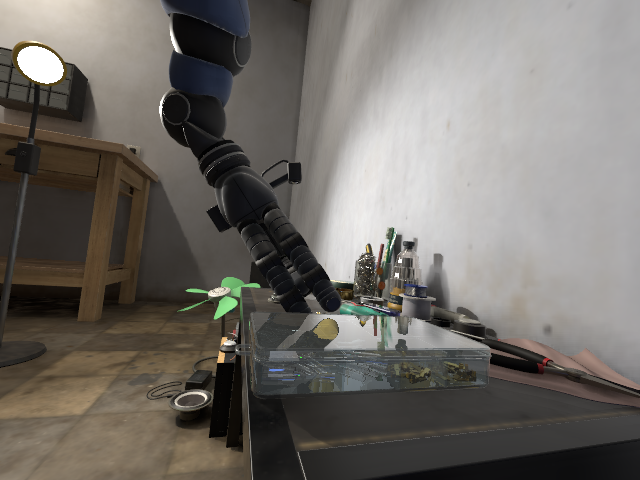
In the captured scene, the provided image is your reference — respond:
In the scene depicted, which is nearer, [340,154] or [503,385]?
[503,385]

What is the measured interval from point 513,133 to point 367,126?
502 mm

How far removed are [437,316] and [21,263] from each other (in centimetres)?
191.9

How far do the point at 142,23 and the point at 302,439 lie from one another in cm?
276.0

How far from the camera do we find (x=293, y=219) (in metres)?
1.979

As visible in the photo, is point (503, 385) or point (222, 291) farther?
point (222, 291)

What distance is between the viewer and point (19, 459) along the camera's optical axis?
49.9cm

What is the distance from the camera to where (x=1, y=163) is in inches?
50.20

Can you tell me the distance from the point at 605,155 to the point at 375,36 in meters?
0.781

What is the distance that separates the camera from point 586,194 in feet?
0.948

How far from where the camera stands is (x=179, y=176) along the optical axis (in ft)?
6.562

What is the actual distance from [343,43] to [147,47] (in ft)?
5.488

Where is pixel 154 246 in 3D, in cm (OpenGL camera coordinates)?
(-115.9, -4.5, -193.9)

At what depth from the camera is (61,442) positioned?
21.61 inches

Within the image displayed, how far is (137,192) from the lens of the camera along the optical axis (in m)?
1.828

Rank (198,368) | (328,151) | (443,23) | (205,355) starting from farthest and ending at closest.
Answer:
(328,151) → (205,355) → (198,368) → (443,23)

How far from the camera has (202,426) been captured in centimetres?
63.7

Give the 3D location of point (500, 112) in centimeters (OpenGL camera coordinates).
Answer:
(26.0, 18.3, -39.8)

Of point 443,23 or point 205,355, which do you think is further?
point 205,355

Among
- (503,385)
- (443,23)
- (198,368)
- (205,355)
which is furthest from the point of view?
(205,355)

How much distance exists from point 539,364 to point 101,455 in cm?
73.2

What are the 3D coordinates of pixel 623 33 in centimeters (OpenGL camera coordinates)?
(30.0, 20.4, -27.4)

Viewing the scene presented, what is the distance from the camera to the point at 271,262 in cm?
27.7
